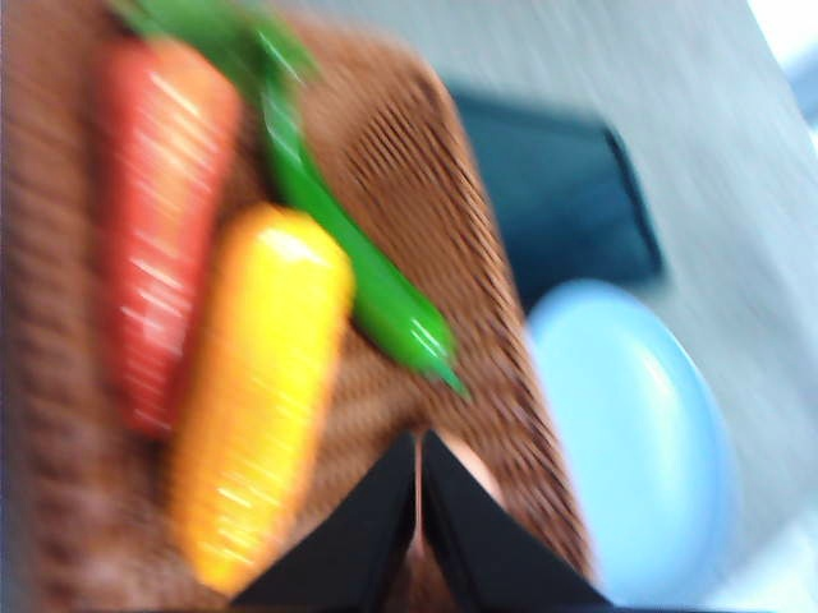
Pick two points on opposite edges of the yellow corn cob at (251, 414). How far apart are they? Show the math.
Actual span: about 13.6 cm
Endpoints: (211, 586), (298, 213)
Apparent span = sqrt((298 - 211)^2 + (586 - 213)^2) = 383 px
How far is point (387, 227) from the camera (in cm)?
30.8
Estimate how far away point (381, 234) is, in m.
0.309
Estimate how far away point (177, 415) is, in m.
0.212
